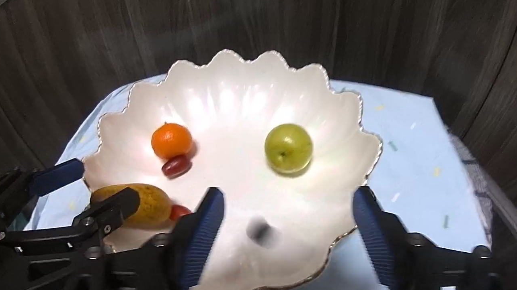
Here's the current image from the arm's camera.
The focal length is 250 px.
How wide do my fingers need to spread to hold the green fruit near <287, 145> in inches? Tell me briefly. Somewhere near 1.8 inches.
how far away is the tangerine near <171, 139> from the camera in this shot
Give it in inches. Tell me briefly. The depth is 9.2 inches.
